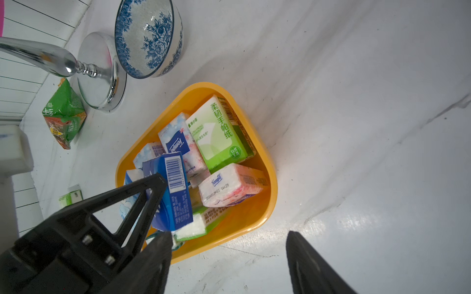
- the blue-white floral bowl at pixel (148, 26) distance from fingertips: 0.317m
